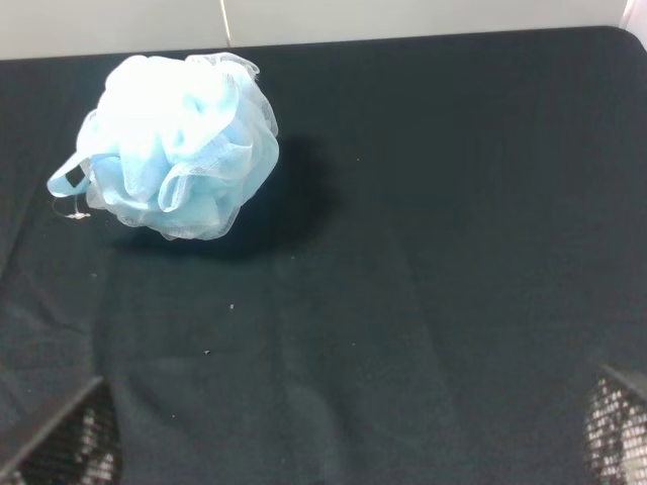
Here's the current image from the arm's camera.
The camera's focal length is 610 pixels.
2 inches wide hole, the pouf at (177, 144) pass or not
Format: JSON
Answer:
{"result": false}
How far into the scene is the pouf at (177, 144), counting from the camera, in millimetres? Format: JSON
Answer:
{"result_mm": 410}
